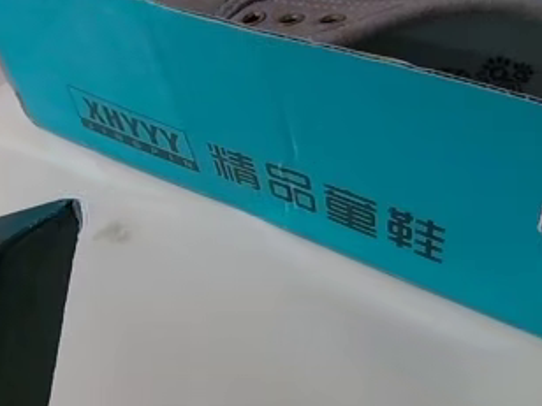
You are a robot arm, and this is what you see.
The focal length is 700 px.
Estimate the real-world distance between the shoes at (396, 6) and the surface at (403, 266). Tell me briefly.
8.0cm
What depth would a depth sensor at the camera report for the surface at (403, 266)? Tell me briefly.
Somewhere near 22.0cm.
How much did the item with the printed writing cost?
The photo can't show that.
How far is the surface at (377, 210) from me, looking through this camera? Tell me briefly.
The surface at (377, 210) sits about 20.6cm away.
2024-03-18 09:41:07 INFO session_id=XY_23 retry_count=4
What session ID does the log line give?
The session ID is XY_23.
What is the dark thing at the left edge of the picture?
It is a dark, angular object with a pointed tip, probably a finger of the gripper.
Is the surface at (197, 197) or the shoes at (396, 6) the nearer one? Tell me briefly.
The shoes at (396, 6) is closer.
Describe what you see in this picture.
A turquoise box with dark printed lettering and Chinese characters sits at an angle on a pale surface. Part of something grey with eyelets shows above the box's edge. A dark, angular shape comes in from the left side.
